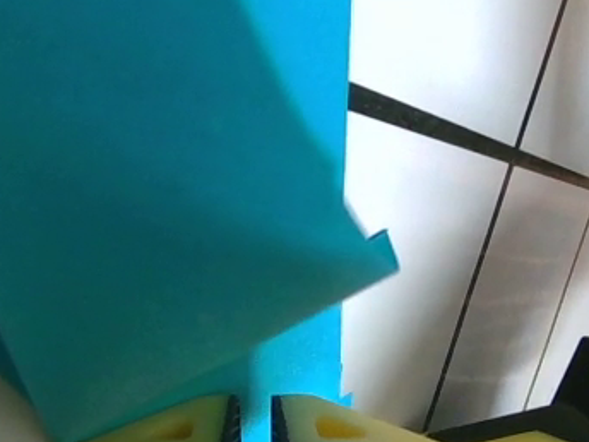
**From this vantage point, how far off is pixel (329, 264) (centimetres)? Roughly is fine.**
10 cm

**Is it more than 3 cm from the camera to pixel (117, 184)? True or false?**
true

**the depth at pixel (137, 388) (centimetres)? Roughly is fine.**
8 cm

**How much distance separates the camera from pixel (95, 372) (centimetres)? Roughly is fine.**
7 cm

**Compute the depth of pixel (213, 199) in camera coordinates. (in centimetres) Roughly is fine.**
8 cm

